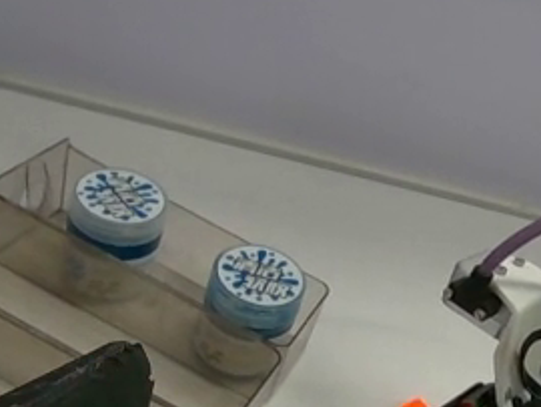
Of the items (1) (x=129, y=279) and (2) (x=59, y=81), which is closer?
(1) (x=129, y=279)

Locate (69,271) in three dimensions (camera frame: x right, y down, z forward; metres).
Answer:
(-0.133, 0.047, 0.554)

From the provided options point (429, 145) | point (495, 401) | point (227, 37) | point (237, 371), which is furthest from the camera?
point (429, 145)

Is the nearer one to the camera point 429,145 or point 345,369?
point 345,369

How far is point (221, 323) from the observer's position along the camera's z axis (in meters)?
0.517

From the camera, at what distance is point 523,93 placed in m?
0.778

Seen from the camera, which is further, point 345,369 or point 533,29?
point 533,29

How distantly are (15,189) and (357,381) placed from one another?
0.904ft

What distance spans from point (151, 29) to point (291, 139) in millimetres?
171

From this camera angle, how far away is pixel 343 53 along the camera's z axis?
2.509 ft

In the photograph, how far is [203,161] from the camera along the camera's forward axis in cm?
74.8

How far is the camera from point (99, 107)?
0.796m

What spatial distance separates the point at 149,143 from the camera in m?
0.748

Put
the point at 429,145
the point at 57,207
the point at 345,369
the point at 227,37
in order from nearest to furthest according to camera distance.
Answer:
the point at 345,369
the point at 57,207
the point at 227,37
the point at 429,145

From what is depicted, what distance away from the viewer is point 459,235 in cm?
75.7

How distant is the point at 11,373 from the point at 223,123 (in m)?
0.382

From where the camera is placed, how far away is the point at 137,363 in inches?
5.97

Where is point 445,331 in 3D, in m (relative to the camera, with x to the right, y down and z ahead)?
(0.147, 0.108, 0.641)

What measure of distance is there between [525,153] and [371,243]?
0.752 feet

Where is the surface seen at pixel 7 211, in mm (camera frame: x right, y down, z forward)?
(-170, 7, 553)

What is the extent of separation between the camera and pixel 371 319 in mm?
632

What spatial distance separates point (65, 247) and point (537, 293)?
318 millimetres
